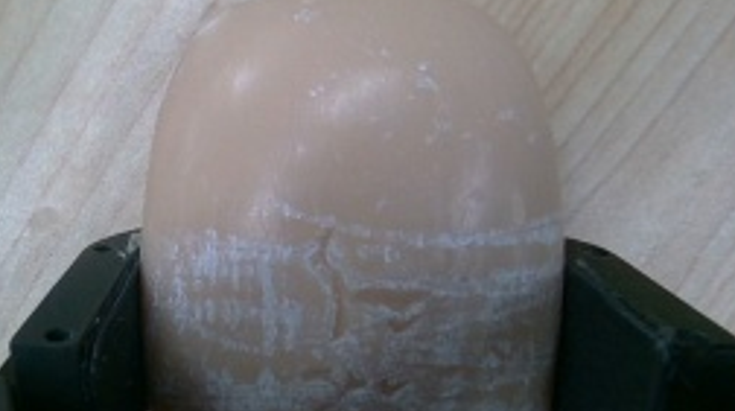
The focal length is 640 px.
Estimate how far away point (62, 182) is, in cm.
10.4
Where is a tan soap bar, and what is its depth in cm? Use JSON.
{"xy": [351, 202], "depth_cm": 6.6}
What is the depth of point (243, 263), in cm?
6.8
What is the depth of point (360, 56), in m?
0.07
